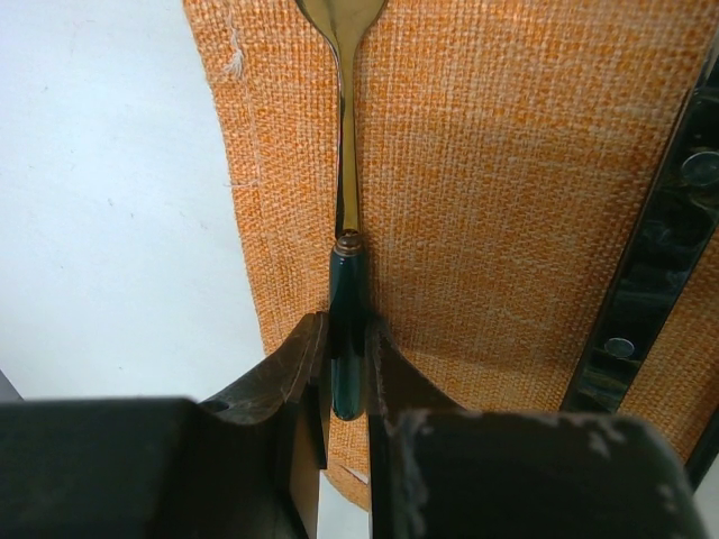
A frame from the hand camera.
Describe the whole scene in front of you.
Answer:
Your dark gripper fingers are around the dark green handle of a gold-coloured metal utensil, which lies over an orange woven cloth or mat. The mat sits on a white surface, and a long, dark, glossy object with round details lies on the right side.
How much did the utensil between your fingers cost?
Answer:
I can't tell from the photo.
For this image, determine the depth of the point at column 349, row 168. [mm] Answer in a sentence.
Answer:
That's 111 millimetres.
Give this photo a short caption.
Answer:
A gripper closes around the dark handle of a gold-coloured utensil on an orange woven mat.
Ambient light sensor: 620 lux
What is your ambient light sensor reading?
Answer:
My ambient light sensor reads 620 lux.
